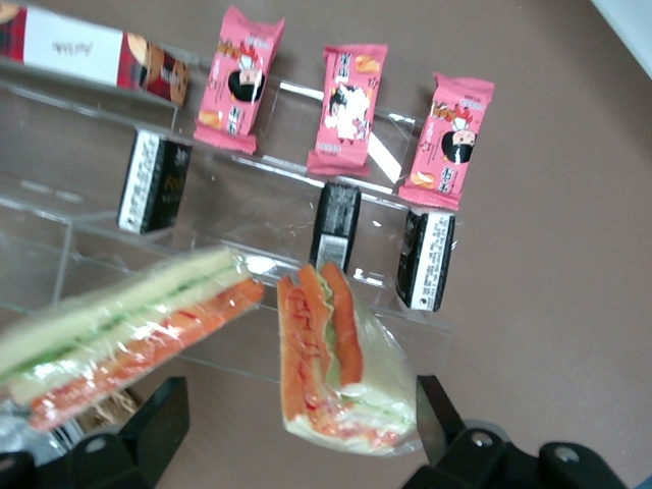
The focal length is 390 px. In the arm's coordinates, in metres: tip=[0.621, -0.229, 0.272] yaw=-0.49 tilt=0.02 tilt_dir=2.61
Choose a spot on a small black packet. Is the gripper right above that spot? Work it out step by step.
Small black packet: pixel (157, 170)
Where the gripper would land: (316, 323)
Offset right in the image ≈ -0.117 m
Offset up in the image ≈ 0.093 m
Image right, in the arm's axes = (cos(yaw), sin(yaw)) = (cos(-0.49), sin(-0.49)) = (0.882, -0.471)
Image up, in the arm's axes = (-sin(yaw), cos(yaw)) = (0.471, 0.882)
Move = offset right × image right + offset up × image up = -0.117 × (0.882, -0.471) + 0.093 × (0.471, 0.882) = (-0.059, 0.137) m
Target = tip + move = (0.621, -0.229) + (-0.059, 0.137) = (0.562, -0.092) m
Distance to move = √((-0.059)² + 0.137²) = 0.149 m
Lined up (within 0.02 m)? 0.149 ≥ 0.02, so no
